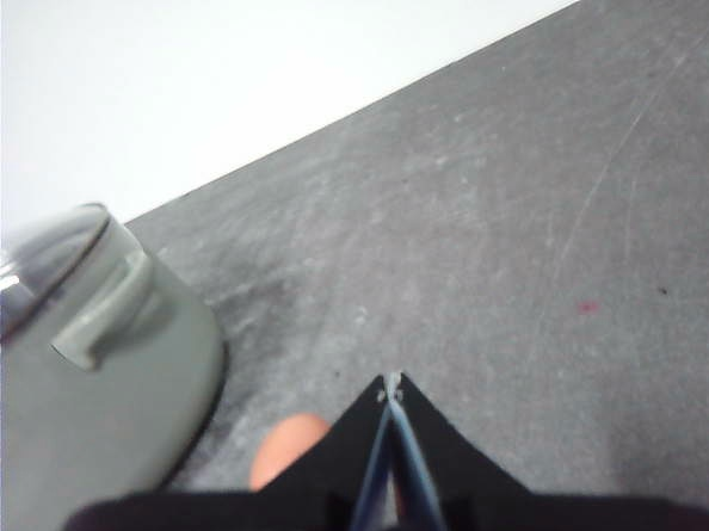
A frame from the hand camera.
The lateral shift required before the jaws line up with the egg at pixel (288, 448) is 0.039 m to the left.
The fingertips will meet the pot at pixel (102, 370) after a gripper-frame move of 0.158 m to the left, 0.079 m down and 0.145 m forward.
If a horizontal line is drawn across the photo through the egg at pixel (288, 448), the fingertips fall above it.
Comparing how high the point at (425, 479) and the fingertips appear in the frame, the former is lower.
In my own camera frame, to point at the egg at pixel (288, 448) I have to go down.
